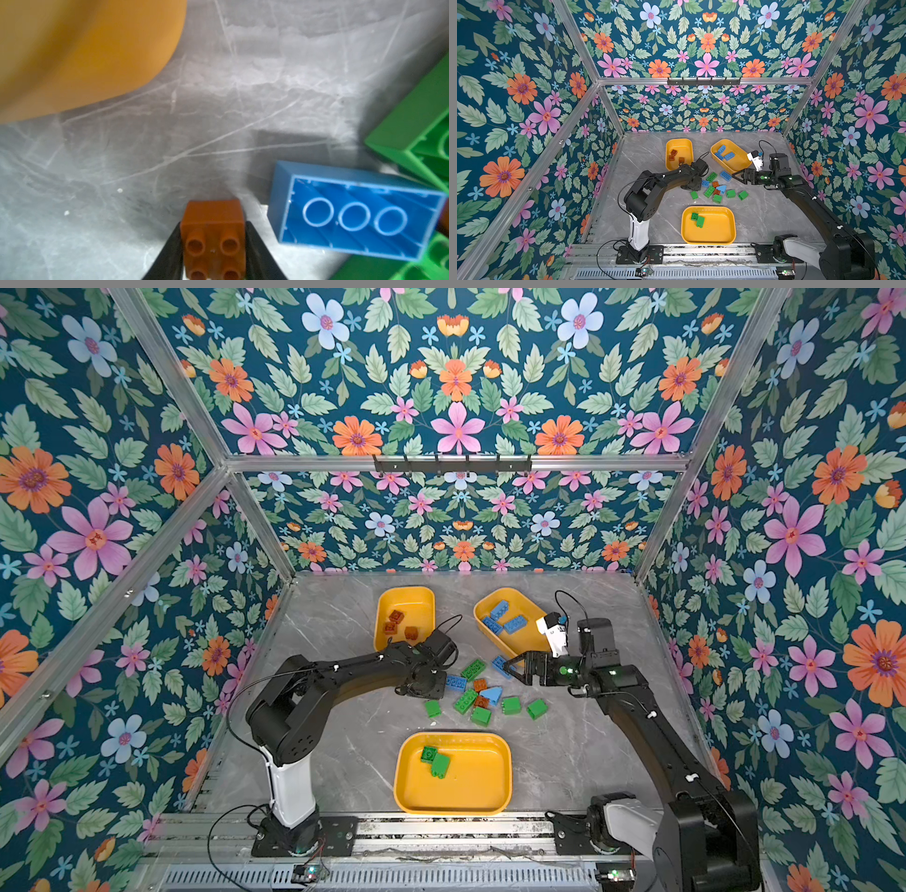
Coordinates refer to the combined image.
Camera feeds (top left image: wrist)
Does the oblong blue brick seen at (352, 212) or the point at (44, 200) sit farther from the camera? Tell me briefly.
The point at (44, 200), by depth.

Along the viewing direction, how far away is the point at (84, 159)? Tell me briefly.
It's 0.092 metres away.

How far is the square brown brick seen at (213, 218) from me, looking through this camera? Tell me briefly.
The depth is 0.077 metres.

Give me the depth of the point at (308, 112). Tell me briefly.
It's 0.082 metres away.

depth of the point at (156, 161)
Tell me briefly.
Estimated at 0.091 metres.

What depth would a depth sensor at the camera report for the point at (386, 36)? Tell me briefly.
About 0.074 metres from the camera.

